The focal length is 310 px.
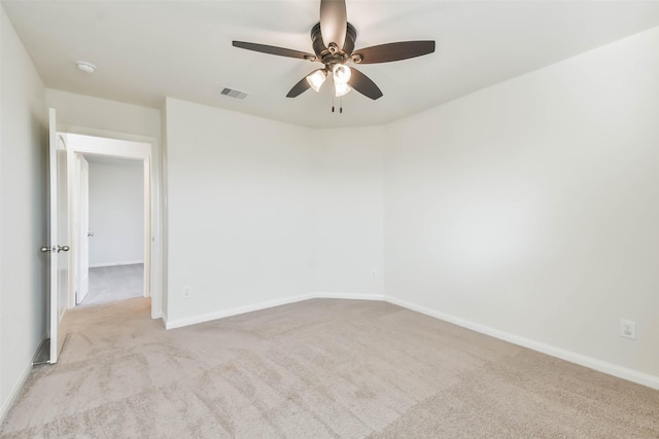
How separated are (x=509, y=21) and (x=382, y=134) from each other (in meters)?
2.32

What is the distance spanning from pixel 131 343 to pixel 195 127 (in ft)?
7.41

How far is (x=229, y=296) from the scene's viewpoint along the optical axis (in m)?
3.67

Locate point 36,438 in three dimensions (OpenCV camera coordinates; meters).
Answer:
(-1.55, 1.16, 1.64)

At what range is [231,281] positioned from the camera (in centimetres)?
369

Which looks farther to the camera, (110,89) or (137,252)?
(137,252)

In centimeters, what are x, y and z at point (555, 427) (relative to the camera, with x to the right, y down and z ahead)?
(127, 117, 175)

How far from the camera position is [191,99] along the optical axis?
10.8 feet

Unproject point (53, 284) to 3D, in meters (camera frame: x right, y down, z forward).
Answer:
(-2.16, 0.51, 2.43)

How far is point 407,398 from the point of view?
202cm

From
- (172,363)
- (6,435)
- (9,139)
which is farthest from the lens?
(172,363)

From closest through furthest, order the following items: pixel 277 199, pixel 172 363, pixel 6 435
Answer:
pixel 6 435
pixel 172 363
pixel 277 199

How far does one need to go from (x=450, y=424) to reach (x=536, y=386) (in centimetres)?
85

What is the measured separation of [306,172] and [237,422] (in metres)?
3.13

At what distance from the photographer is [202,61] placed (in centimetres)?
248

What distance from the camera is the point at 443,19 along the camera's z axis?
1.94 metres

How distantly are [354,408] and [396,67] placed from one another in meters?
2.53

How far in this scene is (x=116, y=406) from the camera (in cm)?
192

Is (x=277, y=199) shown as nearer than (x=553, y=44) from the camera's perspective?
No

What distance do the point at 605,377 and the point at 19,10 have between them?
460cm

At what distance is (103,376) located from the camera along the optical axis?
2.27 meters

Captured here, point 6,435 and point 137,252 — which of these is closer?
point 6,435

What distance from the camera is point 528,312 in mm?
2779
